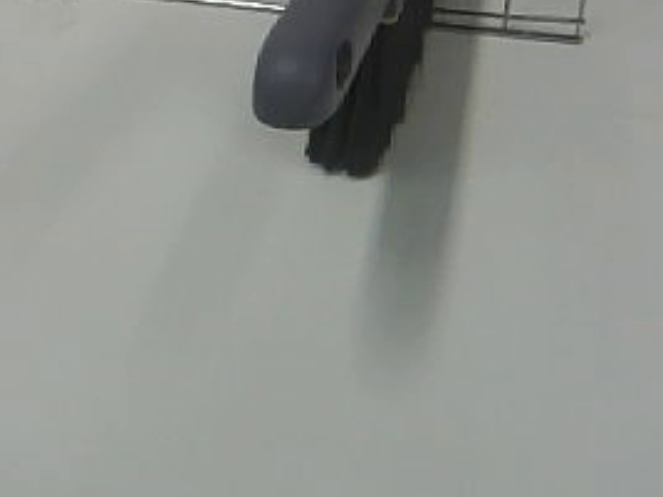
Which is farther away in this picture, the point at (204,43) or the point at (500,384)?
point at (204,43)

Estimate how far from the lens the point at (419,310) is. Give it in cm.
49.8

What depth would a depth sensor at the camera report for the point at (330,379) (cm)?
46.9

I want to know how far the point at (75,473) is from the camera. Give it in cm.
43.2

